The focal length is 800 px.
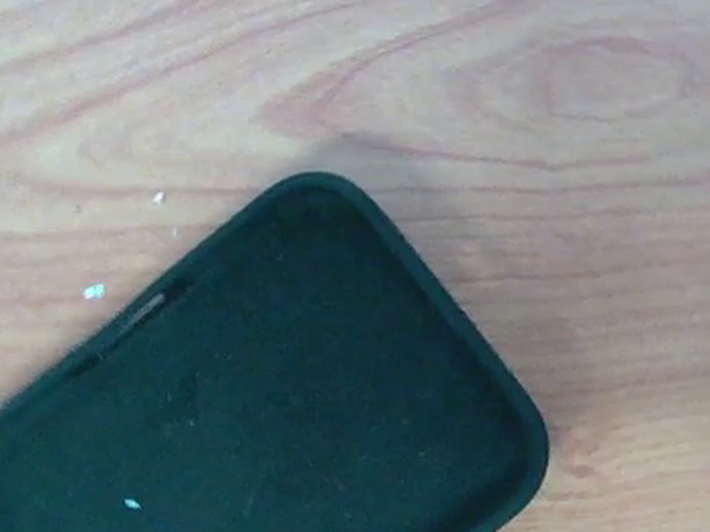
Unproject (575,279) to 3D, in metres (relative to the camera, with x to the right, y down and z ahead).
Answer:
(0.043, 0.003, 0.153)

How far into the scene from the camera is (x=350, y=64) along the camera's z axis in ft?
0.561

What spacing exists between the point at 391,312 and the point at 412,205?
0.91 inches

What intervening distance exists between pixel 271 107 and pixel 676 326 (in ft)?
0.306

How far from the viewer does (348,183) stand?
0.160 metres

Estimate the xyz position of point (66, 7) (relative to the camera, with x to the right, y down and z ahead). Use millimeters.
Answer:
(-63, -57, 187)

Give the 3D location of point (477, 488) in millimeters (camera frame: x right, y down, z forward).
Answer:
(23, 41, 145)

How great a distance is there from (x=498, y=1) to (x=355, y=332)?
0.074m

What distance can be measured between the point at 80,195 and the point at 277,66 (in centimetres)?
5.0

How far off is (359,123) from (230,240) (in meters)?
0.035

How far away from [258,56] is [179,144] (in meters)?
0.025

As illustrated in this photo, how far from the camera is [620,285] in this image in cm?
15.1

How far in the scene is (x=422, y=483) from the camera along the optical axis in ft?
0.483

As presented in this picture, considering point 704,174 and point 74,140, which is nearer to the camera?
point 704,174

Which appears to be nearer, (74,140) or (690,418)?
(690,418)

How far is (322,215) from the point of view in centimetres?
16.1

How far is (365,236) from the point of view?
0.159 meters

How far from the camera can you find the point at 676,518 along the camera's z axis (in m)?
0.140

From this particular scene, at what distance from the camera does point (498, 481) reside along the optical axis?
0.145 meters

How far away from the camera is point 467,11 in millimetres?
168

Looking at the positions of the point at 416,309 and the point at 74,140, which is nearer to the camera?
the point at 416,309
